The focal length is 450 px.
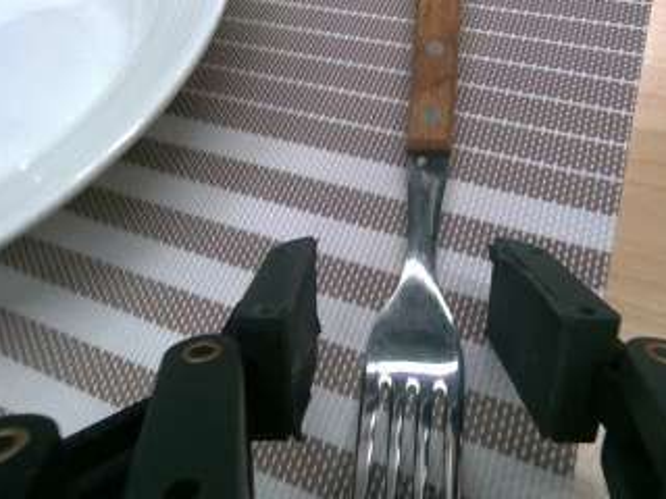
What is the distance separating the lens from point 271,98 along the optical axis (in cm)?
15.7

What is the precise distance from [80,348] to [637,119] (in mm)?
174

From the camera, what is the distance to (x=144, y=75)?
0.426 feet

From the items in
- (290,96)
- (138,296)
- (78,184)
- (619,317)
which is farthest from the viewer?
(290,96)

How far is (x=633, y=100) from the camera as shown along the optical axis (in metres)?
0.131

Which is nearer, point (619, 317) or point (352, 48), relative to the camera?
point (619, 317)

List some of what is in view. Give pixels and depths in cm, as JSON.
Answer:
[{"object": "striped mat", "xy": [550, 125], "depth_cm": 13.3}, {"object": "fork", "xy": [413, 344], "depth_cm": 9.5}]

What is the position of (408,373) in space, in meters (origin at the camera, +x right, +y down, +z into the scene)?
(0.016, 0.026, 0.093)

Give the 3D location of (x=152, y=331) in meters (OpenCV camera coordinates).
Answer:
(-0.049, 0.022, 0.127)

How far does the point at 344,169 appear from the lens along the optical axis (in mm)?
139

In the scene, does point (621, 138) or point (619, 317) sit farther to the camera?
point (621, 138)

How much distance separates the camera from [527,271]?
0.079 metres

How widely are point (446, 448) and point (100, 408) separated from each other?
8.8 cm

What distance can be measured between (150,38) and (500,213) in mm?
118

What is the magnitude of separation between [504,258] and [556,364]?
0.024 metres

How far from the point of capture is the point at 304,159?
14.3 centimetres

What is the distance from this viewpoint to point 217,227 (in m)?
0.138

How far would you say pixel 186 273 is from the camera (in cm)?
13.3
